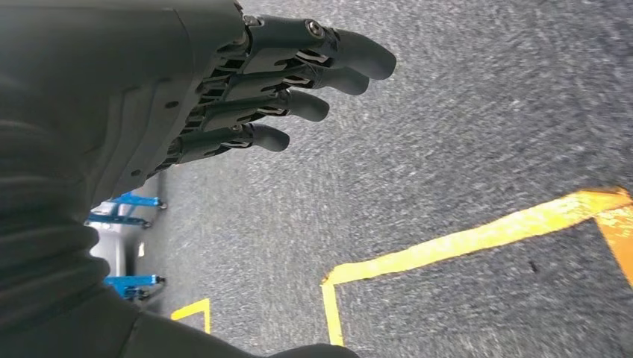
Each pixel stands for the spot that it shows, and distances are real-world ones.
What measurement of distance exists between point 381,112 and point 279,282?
416 millimetres

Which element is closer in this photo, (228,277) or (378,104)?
(378,104)

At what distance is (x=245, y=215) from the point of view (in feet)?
2.77

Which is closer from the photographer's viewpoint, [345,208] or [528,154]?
[528,154]

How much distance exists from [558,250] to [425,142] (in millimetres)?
234

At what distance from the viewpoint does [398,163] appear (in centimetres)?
55.0

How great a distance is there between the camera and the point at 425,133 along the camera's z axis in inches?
20.71

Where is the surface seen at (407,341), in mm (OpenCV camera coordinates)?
(135, 245, 475)

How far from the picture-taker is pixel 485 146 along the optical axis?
454 millimetres

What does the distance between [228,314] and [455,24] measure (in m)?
0.80

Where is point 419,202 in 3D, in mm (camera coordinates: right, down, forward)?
(162, 41, 508)

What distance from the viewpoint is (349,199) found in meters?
0.61

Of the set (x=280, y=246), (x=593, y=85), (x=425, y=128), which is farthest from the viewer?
(x=280, y=246)

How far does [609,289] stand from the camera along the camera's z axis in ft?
1.11

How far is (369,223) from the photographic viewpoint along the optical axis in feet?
1.86

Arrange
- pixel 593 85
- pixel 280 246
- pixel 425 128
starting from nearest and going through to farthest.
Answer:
pixel 593 85
pixel 425 128
pixel 280 246

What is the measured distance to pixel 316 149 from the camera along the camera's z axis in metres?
0.70

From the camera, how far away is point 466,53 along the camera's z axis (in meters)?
0.50

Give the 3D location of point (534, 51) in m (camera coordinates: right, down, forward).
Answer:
(0.295, -0.171, 0.433)

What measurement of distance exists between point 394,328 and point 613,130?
0.38 metres

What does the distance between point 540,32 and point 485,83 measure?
0.293 feet

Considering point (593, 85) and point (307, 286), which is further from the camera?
point (307, 286)

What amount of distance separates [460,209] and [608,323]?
0.19m
